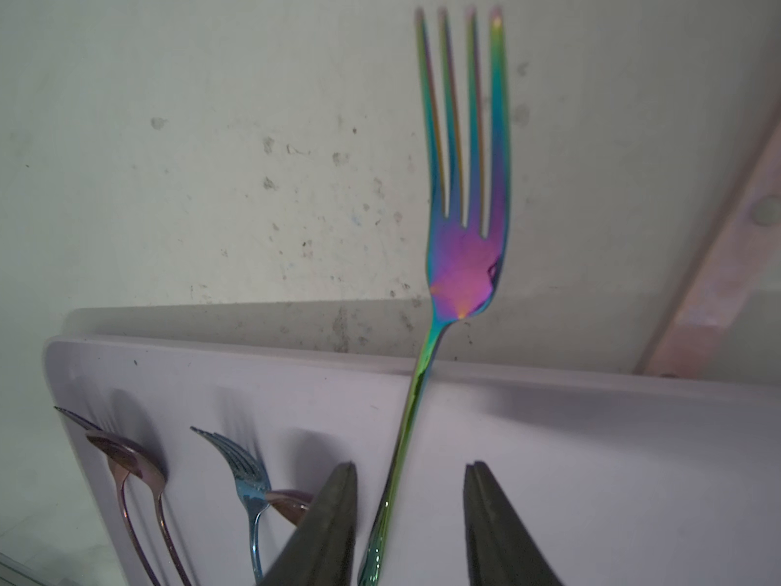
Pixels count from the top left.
Q1. The lilac tray at (665, 455), left of the hand or right of it?
A1. right

Q2. tcp to the lilac tray at (665, 455) along the approach axis, how far
[centimetres]
A2. approx. 0.7 centimeters

